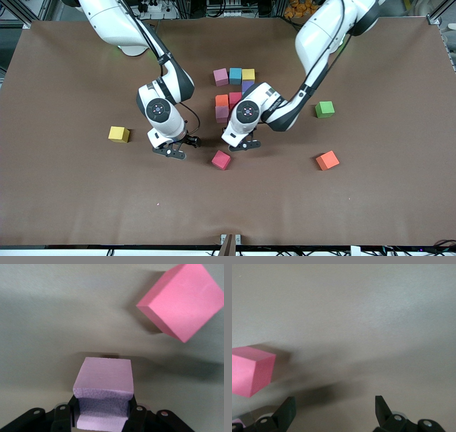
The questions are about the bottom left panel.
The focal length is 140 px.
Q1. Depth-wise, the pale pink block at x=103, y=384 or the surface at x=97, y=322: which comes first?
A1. pale pink block at x=103, y=384

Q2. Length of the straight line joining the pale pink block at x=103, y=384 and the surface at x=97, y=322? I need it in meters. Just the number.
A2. 0.10

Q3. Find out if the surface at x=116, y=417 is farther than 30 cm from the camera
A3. nope

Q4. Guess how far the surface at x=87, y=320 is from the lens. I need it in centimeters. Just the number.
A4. 19

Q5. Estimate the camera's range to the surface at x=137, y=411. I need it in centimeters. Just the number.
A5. 11

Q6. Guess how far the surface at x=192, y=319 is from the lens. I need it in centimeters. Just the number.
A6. 14

